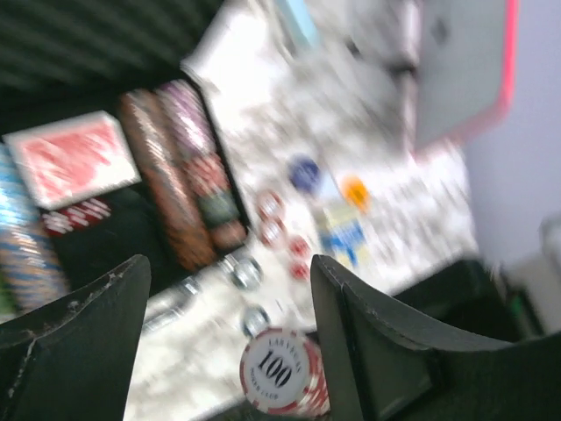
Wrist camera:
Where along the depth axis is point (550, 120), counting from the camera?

28.4 inches

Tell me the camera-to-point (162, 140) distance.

14.4 inches

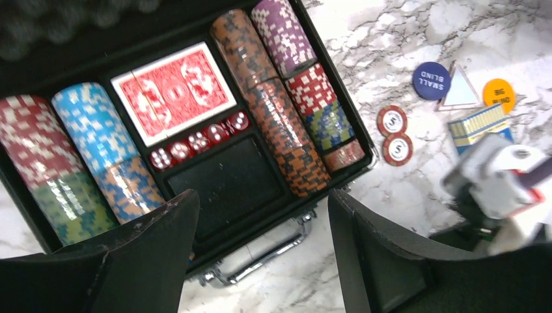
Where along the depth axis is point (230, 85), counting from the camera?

10.6 inches

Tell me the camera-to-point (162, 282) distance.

3.9 inches

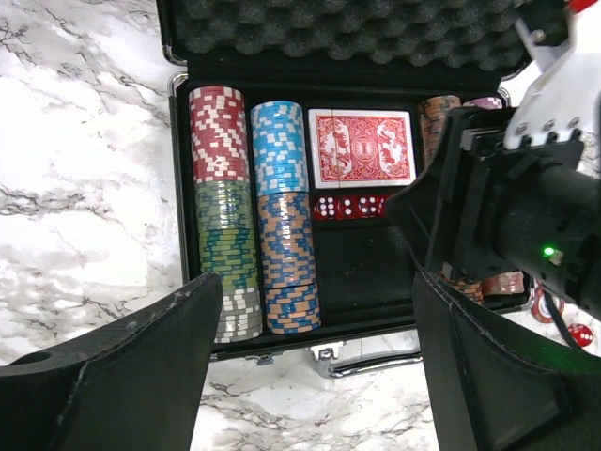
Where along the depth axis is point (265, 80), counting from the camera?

12.2 inches

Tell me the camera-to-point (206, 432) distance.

12.3 inches

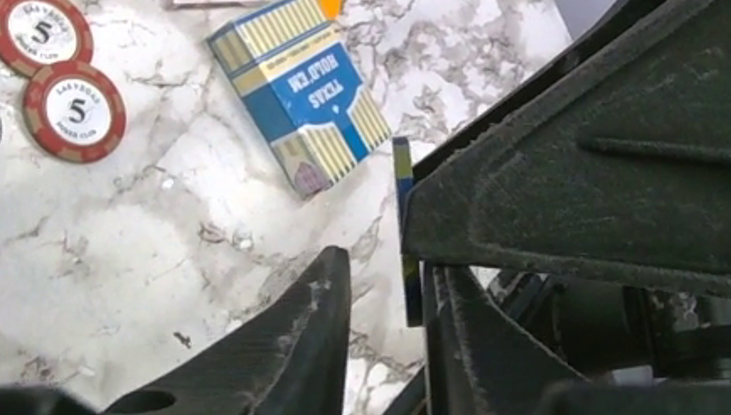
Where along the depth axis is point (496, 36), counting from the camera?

22.4 inches

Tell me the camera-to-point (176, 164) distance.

12.6 inches

